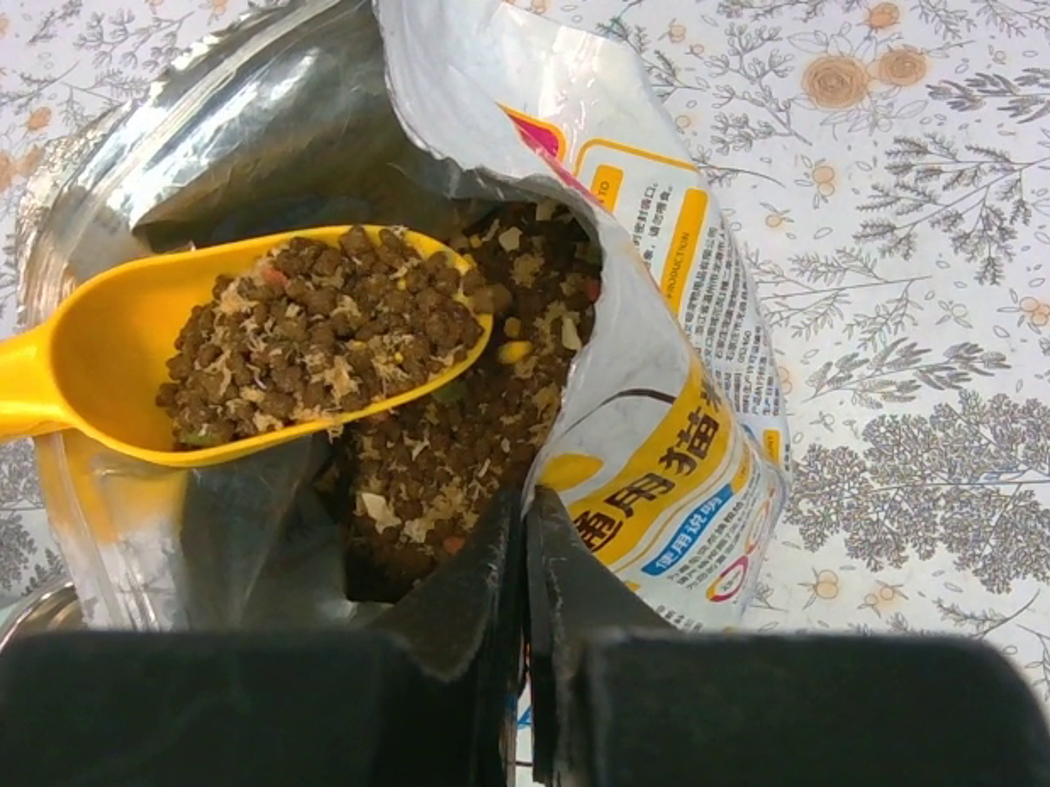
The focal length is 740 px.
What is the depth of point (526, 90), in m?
0.187
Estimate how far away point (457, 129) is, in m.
0.155
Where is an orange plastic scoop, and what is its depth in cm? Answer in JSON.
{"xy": [75, 373], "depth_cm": 18.3}
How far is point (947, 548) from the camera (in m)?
0.386
